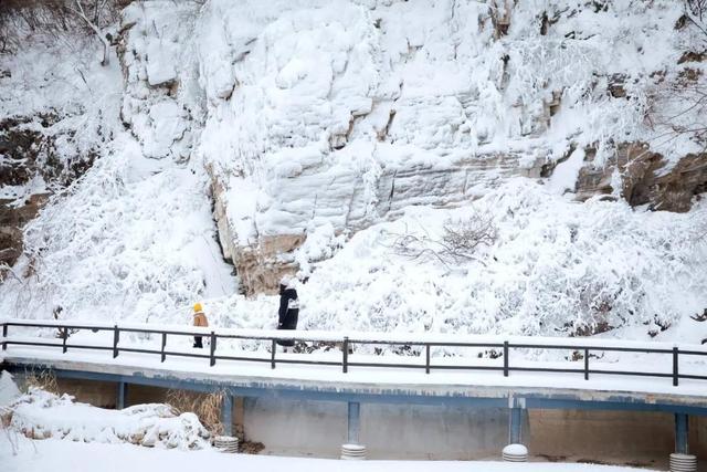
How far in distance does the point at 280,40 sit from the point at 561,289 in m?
12.4

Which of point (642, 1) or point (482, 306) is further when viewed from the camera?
point (642, 1)

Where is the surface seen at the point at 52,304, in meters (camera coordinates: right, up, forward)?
(-9.70, -2.21, 23.00)

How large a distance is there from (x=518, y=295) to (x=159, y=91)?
56.4ft

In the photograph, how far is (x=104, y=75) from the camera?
31031 millimetres

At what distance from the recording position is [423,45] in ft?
80.0

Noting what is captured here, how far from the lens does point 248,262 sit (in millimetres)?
22609

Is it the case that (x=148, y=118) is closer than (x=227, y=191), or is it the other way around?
(x=227, y=191)

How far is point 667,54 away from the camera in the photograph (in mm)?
22797

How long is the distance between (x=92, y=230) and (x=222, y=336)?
38.0 feet

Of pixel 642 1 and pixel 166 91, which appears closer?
pixel 642 1

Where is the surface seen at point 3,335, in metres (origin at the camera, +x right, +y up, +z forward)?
(-8.93, -2.54, 18.22)

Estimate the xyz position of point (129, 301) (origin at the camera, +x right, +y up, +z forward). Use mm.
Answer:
(-7083, -2064, 22594)

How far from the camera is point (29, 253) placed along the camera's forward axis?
25359 mm

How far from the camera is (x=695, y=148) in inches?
852

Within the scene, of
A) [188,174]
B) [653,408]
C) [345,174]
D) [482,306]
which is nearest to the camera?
[653,408]

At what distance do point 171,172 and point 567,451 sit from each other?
57.7 feet

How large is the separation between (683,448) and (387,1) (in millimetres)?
17701

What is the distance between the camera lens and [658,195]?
71.0 ft

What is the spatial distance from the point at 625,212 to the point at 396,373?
31.0 feet

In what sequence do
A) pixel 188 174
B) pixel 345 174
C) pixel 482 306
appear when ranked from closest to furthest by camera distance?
pixel 482 306 → pixel 345 174 → pixel 188 174

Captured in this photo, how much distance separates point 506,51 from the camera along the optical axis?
23719mm

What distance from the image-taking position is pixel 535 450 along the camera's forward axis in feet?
49.3
